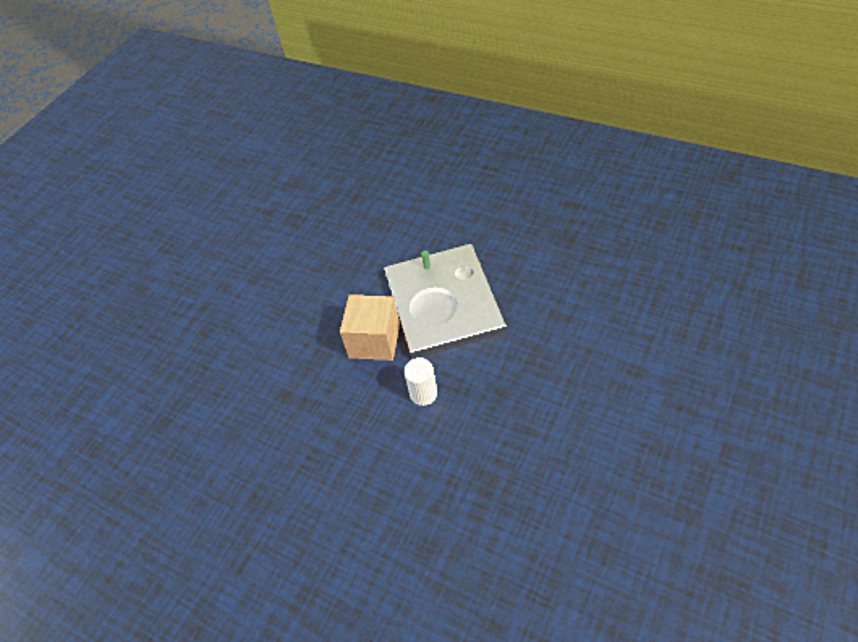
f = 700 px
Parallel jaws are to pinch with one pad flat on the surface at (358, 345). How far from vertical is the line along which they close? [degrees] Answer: 90 degrees
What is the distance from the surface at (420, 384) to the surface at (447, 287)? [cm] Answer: 9.0 cm
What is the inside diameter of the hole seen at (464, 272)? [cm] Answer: 1.3 cm
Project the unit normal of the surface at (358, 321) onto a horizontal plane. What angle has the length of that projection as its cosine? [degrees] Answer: 90 degrees
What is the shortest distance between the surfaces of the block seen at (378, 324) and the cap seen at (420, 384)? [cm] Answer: 2.5 cm
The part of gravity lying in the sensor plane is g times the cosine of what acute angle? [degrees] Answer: 53 degrees
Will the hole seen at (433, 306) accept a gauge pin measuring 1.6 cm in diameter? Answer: yes
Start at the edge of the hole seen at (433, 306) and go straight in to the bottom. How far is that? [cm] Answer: 0.5 cm
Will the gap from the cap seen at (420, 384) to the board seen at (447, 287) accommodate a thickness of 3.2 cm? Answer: no
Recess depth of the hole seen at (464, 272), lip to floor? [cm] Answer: 0.7 cm
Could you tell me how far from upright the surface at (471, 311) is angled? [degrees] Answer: 90 degrees
